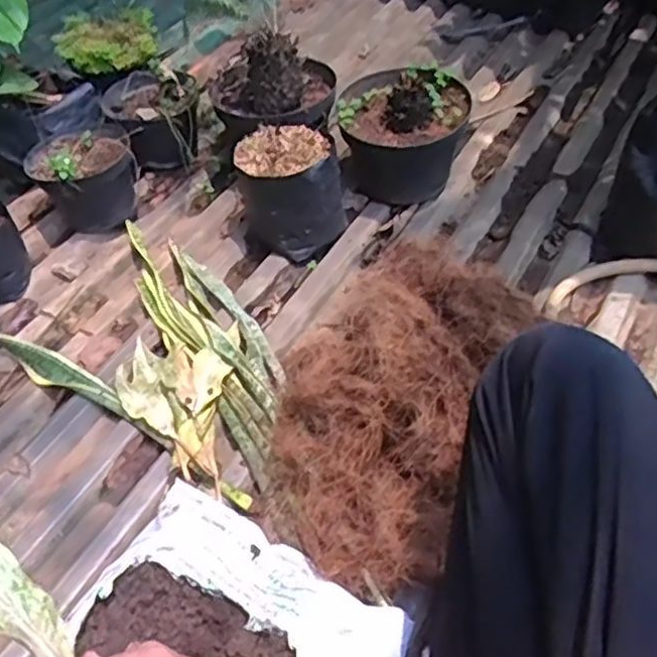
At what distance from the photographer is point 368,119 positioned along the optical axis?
1101 millimetres

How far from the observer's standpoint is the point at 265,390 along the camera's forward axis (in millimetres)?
875

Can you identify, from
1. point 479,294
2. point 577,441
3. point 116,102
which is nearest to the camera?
point 577,441

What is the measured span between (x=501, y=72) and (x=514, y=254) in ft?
1.921

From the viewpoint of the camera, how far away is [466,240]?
1.098 metres

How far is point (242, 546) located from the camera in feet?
2.389

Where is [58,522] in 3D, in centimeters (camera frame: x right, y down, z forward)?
(-31.3, 22.5, 81.1)

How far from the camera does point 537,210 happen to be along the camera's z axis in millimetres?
1120

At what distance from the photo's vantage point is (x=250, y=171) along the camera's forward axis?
101.8 centimetres

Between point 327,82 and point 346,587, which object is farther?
point 327,82

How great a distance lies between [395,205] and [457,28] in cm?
64.3

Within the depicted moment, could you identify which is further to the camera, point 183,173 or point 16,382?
point 183,173

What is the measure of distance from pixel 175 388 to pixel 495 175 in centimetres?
66.3

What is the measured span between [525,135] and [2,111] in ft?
2.967

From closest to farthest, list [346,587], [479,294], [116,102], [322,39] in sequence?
[346,587], [479,294], [116,102], [322,39]

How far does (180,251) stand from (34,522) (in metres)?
0.451

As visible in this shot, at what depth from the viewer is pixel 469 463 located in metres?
0.534

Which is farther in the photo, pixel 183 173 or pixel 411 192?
pixel 183 173

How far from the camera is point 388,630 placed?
675 millimetres

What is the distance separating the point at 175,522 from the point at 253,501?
10.5 cm

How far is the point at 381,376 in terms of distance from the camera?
752 mm

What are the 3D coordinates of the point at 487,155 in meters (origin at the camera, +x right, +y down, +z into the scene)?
(0.282, -0.308, 1.233)

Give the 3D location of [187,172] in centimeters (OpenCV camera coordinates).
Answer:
(-24.6, -27.3, 120.3)
